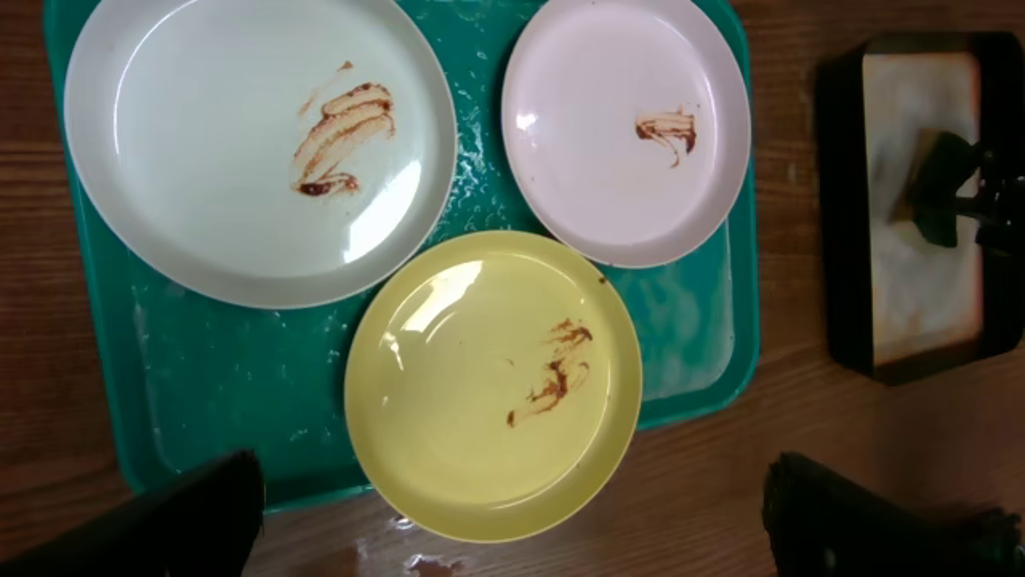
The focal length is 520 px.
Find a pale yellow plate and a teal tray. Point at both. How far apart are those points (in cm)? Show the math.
Pale yellow plate: at (492, 374), depth ≈ 32.4 cm
Teal tray: at (221, 371), depth ≈ 28.2 cm
Offset across the image ≈ 14.6 cm
Depth offset = 32.4 - 28.2 = 4.2 cm
Distance = sqrt(offset across the image^2 + depth offset^2) = sqrt(14.6^2 + 4.2^2) = 15.2 cm
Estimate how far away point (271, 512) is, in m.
0.287
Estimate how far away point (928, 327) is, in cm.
46.0
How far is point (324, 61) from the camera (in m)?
0.286
